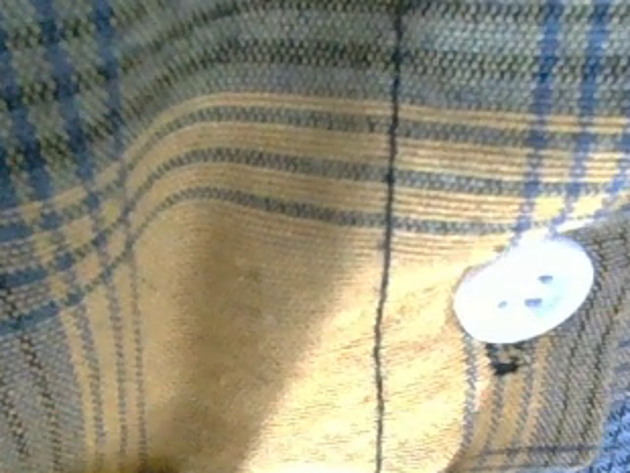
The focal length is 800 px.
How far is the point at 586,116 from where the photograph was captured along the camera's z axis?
0.244ft

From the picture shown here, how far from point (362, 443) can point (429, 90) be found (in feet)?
0.123

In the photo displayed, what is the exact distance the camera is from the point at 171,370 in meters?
0.076

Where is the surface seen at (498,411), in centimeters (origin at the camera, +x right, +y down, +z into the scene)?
(2.0, 1.9, 8.9)

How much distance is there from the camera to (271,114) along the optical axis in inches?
2.79

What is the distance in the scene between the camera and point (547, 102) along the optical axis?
0.073m

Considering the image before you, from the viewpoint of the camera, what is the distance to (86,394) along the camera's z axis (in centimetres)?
6.9

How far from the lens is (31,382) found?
2.59 inches

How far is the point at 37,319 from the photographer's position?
0.212ft

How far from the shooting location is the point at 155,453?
0.080m

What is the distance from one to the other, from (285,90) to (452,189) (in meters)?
0.018

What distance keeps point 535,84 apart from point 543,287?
0.074ft

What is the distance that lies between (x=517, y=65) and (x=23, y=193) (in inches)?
1.71

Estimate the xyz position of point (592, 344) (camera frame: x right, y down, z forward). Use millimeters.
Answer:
(31, 12, 89)

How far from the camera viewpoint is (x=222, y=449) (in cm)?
8.2

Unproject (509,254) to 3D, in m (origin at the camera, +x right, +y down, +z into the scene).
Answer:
(0.019, 0.002, 0.080)

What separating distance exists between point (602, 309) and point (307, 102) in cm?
4.1

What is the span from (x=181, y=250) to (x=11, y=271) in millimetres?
16
